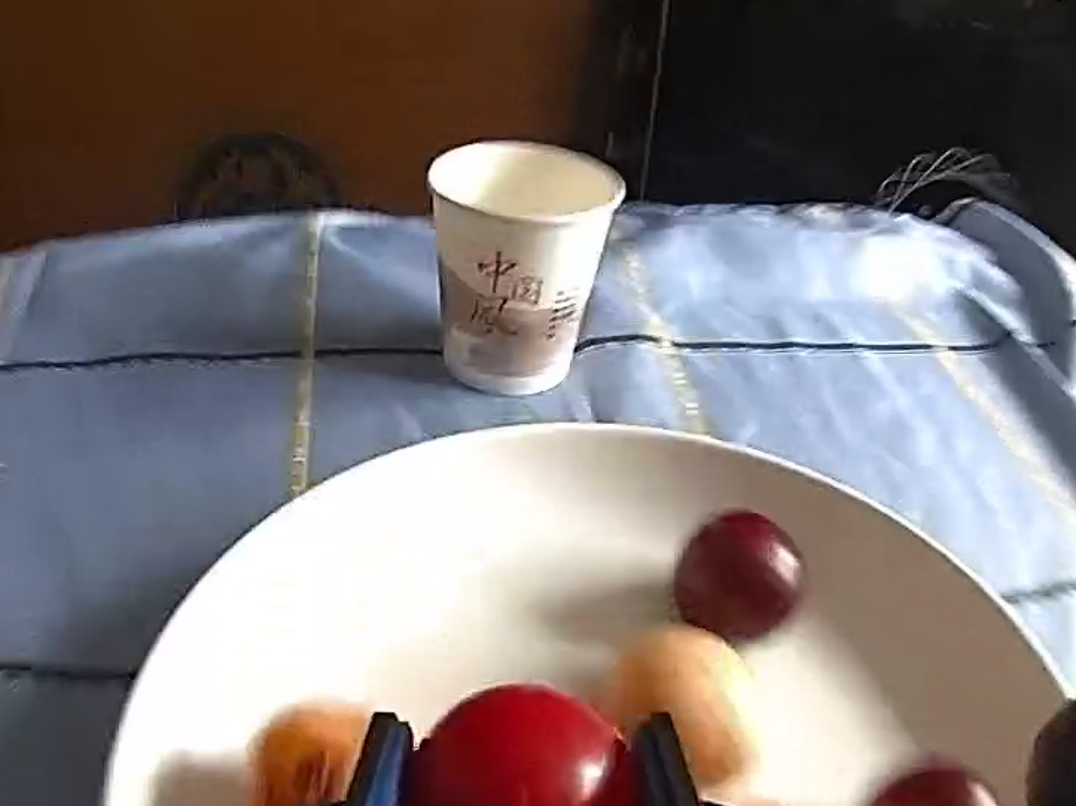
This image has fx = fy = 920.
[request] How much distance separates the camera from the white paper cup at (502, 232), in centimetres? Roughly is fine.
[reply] ~32 centimetres.
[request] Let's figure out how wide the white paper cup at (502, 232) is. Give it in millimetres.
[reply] ~61 millimetres.
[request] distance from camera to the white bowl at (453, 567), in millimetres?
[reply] ~276 millimetres.
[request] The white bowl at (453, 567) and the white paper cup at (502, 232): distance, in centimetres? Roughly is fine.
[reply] ~12 centimetres.
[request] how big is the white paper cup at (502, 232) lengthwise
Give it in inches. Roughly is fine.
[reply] ~4 inches.
